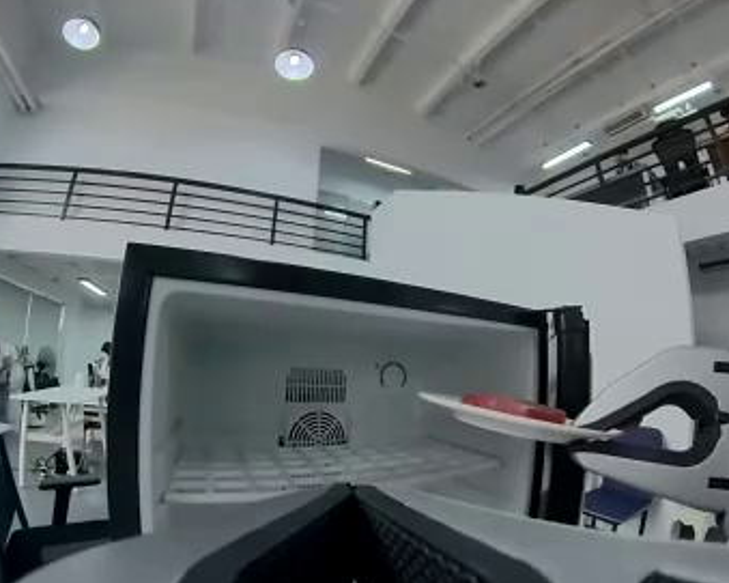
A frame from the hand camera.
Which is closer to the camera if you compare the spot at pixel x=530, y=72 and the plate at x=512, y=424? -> The nearer one is the plate at x=512, y=424.
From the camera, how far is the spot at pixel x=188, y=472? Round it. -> The spot at pixel x=188, y=472 sits about 25 cm away.
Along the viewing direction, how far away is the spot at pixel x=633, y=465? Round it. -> 14 cm, roughly.
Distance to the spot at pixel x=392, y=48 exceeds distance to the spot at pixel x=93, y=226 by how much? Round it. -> 113 cm.
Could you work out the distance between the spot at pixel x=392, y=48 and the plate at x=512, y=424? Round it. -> Close to 583 cm.
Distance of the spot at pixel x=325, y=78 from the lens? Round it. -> Approximately 516 cm.
